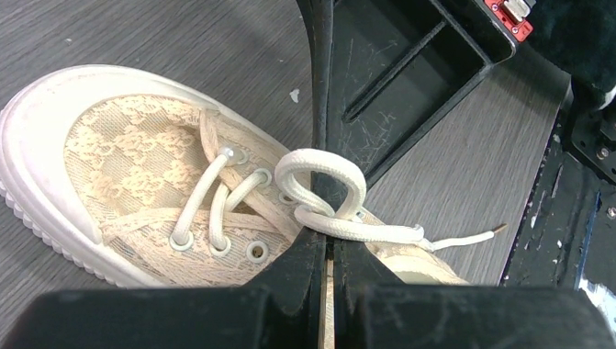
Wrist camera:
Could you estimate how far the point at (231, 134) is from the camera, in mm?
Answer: Maybe 184 millimetres.
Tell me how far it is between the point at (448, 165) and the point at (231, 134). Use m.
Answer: It's about 0.175 metres.
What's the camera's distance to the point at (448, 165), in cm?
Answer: The depth is 28.9 centimetres.
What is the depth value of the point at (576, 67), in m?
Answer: The camera is 0.293 metres from the point at (576, 67).
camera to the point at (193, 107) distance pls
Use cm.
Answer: 18.4 centimetres.
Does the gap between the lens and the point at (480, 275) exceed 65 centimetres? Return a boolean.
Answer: false
